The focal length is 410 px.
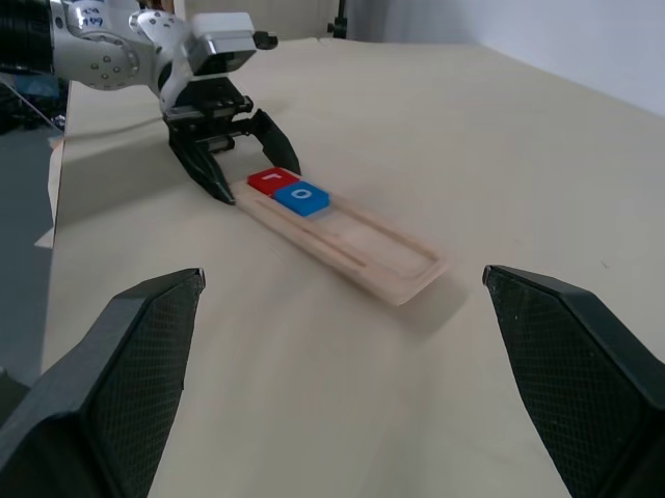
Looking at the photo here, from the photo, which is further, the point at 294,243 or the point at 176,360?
the point at 294,243

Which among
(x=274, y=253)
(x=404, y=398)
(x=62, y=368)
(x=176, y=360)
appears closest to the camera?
(x=62, y=368)

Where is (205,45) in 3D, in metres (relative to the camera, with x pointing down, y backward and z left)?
(-0.136, -0.272, 0.081)

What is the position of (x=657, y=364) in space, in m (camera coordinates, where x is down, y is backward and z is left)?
(0.017, -0.060, -0.049)

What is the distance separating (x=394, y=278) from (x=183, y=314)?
0.17m

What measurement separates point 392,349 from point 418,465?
2.37 inches

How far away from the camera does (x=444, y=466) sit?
0.17 meters

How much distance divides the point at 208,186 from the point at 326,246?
11.4 cm

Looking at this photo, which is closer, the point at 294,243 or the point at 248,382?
the point at 248,382

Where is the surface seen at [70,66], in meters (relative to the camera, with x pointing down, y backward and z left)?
(-0.144, -0.320, 0.203)

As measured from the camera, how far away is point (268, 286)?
0.24 m

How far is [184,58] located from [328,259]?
182mm

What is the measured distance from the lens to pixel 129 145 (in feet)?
1.25

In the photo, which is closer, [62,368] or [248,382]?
[62,368]

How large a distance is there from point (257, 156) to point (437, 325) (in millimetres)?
235

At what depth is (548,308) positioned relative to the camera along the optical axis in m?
0.08

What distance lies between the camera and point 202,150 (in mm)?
324

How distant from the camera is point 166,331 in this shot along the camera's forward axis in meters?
0.08

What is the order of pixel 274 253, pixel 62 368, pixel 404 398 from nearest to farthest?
pixel 62 368 < pixel 404 398 < pixel 274 253

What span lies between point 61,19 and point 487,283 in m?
0.36

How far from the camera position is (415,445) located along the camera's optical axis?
0.17m

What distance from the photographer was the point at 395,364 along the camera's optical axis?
207mm

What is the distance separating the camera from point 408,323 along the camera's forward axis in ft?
0.75
